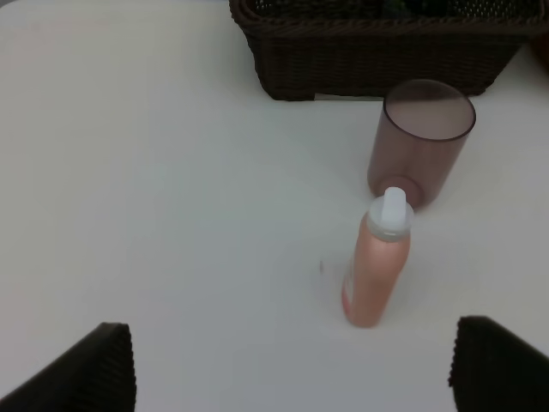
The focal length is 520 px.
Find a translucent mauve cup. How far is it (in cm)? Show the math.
Location: (420, 145)
Opposite edges: (378, 129), (458, 155)
Span in the image = √((458 - 378)² + (155 - 129)²) = 84 px
Real span ≈ 6.4 cm
Distance from the camera = focal length × real span / span in the image = 520 × 6.4 / 84 = 39.6 cm
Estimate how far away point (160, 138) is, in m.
0.504
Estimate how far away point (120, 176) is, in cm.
47.3
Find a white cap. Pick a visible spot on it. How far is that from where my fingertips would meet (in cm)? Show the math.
Where the fingertips would meet: at (293, 335), depth ≈ 12.4 cm
White cap: at (392, 215), depth ≈ 32.0 cm
Ahead = object depth - fingertip depth = 32.0 - 12.4 = 19.6 cm
Right of the fingertips ≈ 6.6 cm
Down from the fingertips ≈ -2.6 cm
Distance = √(ahead² + right² + down²) = √(19.6² + 6.6² + (-2.6)²) = 20.8 cm
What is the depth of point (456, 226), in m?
0.459
